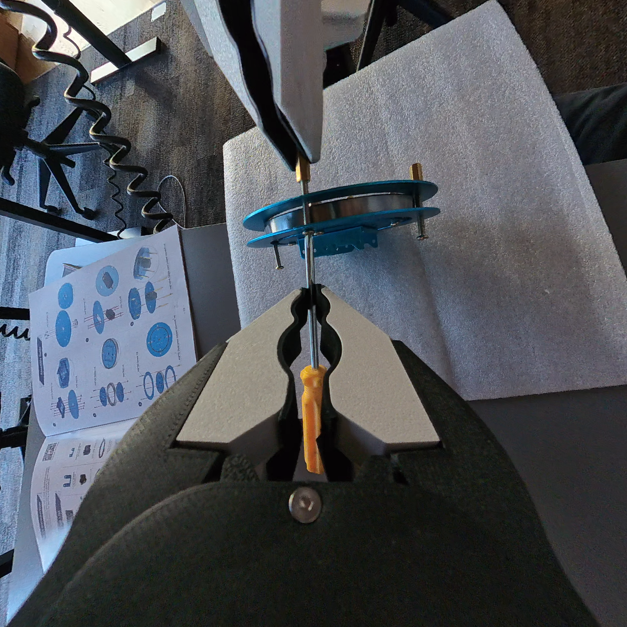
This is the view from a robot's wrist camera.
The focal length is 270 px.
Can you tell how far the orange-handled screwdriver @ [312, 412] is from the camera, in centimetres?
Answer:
I'd say 14.8 cm.
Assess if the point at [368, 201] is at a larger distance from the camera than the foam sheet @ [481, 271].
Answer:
No.
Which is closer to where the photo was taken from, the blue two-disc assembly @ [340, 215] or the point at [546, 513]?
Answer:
Going with the blue two-disc assembly @ [340, 215].
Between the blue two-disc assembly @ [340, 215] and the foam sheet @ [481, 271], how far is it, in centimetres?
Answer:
Roughly 13.1 cm.
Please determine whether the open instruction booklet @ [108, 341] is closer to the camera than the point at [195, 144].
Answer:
Yes.
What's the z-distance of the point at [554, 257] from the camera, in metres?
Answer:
Around 0.179 m.
